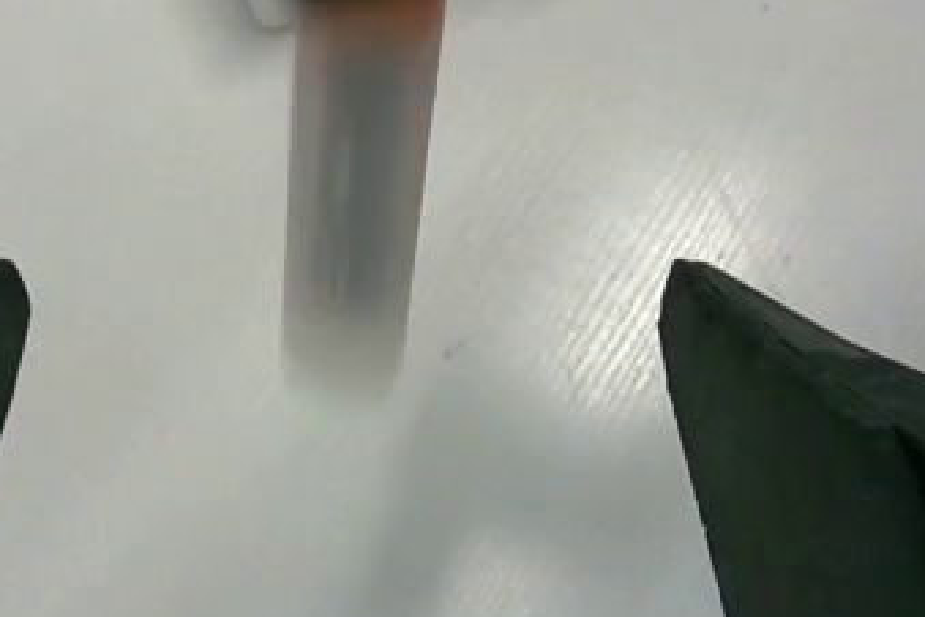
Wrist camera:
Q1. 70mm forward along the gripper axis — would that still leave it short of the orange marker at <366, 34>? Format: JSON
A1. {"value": false}

